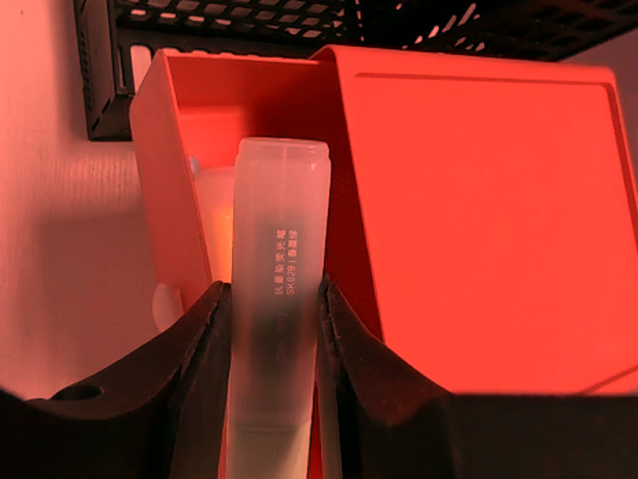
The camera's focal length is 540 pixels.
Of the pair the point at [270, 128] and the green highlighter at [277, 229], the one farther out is the point at [270, 128].
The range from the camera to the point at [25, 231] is 34.2 centimeters.
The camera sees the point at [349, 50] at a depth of 21.8 centimeters.
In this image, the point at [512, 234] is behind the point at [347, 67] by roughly 4.4 centimeters.
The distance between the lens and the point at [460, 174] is 24.6 centimeters.
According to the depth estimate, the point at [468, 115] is 25.4 centimeters from the camera.
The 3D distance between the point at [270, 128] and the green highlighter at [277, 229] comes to 14.4 centimeters.
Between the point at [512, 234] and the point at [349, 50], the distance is 11.7 centimeters.
